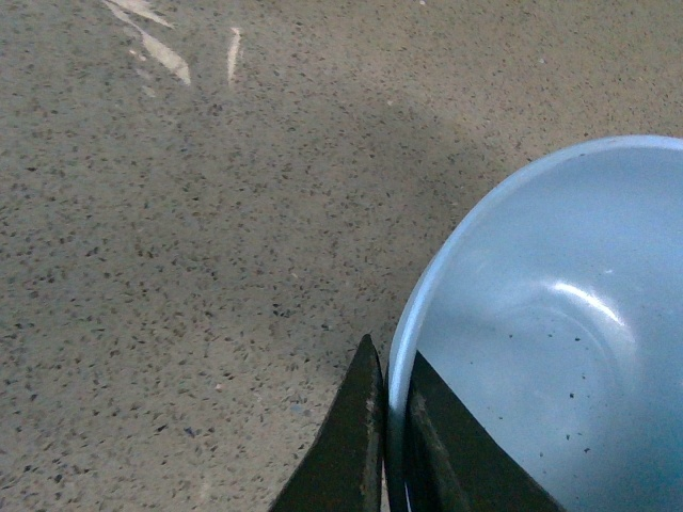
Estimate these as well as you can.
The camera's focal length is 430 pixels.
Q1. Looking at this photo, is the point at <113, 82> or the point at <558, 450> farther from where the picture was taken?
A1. point at <113, 82>

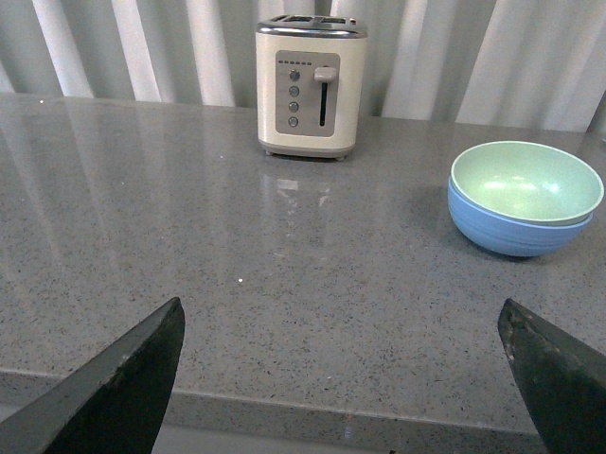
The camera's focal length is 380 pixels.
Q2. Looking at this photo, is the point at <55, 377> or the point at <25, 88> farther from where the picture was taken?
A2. point at <25, 88>

